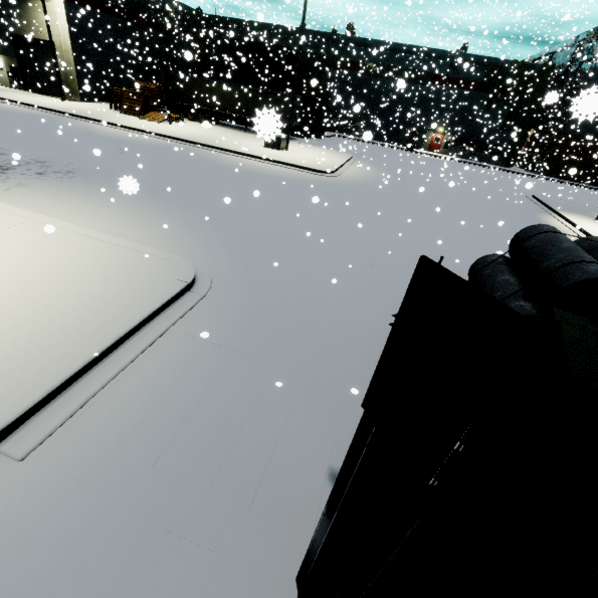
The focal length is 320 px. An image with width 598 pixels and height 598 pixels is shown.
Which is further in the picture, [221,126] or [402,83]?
[221,126]

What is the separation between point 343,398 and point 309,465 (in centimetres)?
143

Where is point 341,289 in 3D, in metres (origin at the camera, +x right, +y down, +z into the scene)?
(1.17, -0.26, 8.98)

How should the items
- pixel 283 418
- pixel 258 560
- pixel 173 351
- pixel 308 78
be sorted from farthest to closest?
pixel 308 78
pixel 173 351
pixel 283 418
pixel 258 560

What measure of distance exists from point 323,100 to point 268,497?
39031 mm

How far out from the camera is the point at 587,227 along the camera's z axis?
1940cm

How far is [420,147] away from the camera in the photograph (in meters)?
43.1

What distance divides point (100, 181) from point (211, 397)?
12422mm

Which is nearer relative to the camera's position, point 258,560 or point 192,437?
point 258,560

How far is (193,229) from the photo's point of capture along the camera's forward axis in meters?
10.8

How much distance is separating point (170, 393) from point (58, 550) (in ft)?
7.19

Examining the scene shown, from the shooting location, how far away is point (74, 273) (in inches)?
283

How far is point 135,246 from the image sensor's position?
856 cm

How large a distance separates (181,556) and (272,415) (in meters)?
2.10

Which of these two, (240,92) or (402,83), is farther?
(240,92)

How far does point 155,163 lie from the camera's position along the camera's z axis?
17.1m

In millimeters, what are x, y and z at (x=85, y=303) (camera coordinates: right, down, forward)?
(-4253, 76, 6408)

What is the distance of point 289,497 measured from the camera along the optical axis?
425 cm

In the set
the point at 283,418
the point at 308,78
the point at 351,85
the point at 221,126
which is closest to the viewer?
the point at 283,418

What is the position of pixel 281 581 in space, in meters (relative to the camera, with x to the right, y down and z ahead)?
(-0.19, 3.06, 3.55)

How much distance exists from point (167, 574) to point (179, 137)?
2550 centimetres

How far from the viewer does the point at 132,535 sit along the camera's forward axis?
3.66m

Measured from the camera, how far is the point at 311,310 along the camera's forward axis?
7.93m
